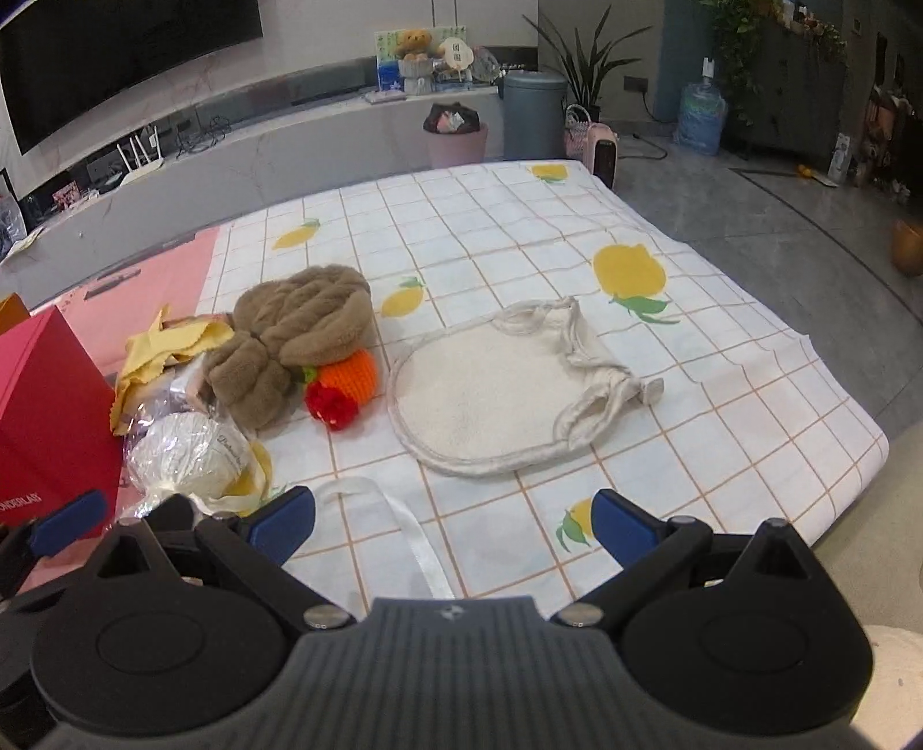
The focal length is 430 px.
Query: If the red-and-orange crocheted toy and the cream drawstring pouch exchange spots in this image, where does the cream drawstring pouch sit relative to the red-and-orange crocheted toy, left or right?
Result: left
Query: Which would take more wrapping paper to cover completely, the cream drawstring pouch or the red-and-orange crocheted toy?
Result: the cream drawstring pouch
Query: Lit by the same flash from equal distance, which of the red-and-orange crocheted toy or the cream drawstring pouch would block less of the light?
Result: the red-and-orange crocheted toy
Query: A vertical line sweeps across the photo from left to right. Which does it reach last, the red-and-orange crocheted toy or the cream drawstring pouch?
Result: the cream drawstring pouch
